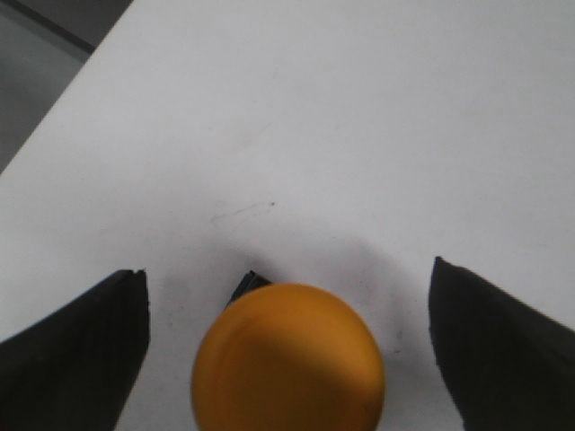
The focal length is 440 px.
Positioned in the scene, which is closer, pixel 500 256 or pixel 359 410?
pixel 359 410

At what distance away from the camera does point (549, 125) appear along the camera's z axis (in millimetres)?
189

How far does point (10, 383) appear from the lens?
6.3 centimetres

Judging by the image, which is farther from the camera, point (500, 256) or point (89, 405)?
point (500, 256)

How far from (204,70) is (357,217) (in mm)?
86

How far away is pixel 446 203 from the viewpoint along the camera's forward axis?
179 millimetres

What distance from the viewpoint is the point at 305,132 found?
17.9cm

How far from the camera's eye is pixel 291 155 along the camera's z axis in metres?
0.176

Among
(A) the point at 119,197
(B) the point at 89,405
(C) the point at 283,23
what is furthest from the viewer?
(C) the point at 283,23

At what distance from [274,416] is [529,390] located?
0.046m

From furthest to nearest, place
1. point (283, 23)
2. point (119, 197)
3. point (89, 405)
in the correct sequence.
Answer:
point (283, 23), point (119, 197), point (89, 405)

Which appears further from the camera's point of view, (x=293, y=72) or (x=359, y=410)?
(x=293, y=72)

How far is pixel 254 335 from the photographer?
8.9cm

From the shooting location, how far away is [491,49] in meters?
0.194

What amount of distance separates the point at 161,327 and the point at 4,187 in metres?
0.078

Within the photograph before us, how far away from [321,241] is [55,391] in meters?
0.111

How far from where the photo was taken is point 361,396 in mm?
88

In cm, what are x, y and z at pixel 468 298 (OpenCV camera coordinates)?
(4.1, 2.3, 10.0)

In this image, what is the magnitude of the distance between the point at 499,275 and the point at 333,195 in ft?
0.238

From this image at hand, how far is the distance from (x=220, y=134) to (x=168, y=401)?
100 millimetres

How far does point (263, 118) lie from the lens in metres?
0.178

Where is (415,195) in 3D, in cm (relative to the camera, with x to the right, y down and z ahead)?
(5.1, 0.0, 17.8)

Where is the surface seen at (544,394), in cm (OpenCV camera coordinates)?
(4.2, 3.3, 7.3)
